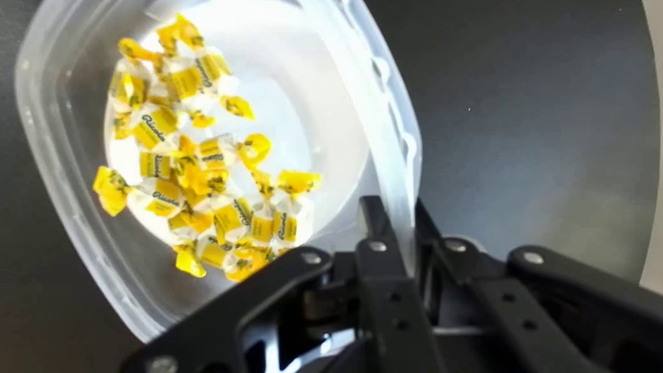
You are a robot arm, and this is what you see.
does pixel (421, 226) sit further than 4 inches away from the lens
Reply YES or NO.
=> YES.
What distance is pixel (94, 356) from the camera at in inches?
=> It's 14.6 inches away.
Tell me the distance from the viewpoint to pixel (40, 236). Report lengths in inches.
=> 13.0 inches or so.
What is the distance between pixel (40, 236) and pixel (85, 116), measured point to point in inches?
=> I get 6.3 inches.
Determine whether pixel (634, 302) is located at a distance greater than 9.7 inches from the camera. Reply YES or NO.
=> NO.
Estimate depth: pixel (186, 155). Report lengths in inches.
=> That's 8.4 inches.
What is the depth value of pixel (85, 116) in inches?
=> Approximately 8.7 inches.
